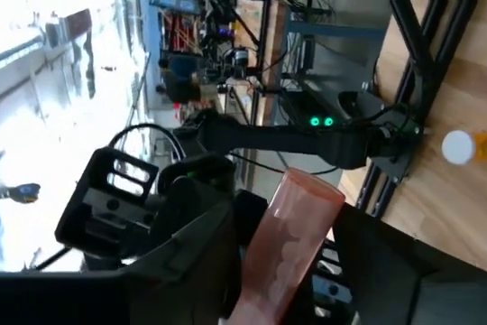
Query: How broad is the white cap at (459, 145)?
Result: 4.1 centimetres
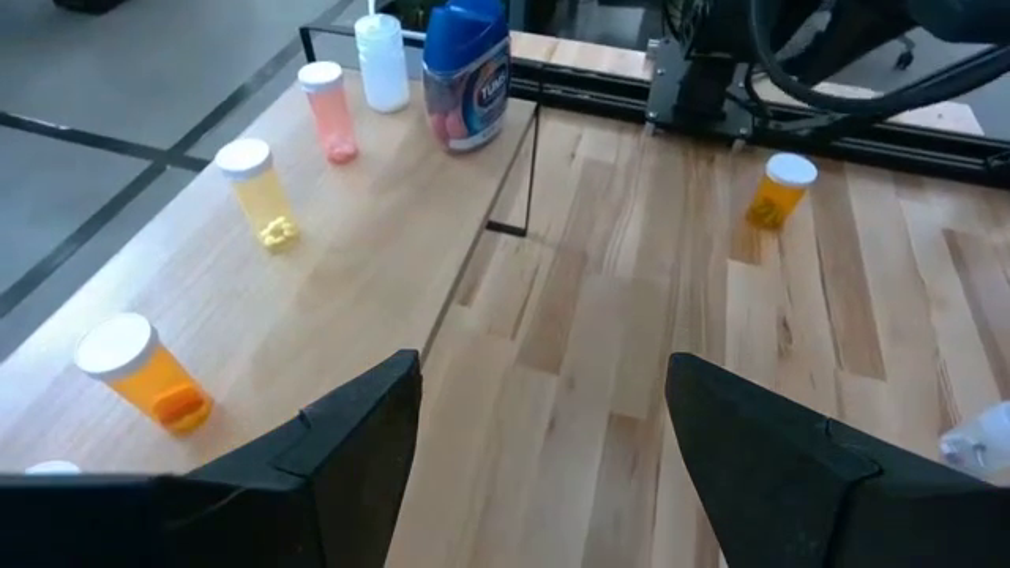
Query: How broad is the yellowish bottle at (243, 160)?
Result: 2.4 centimetres
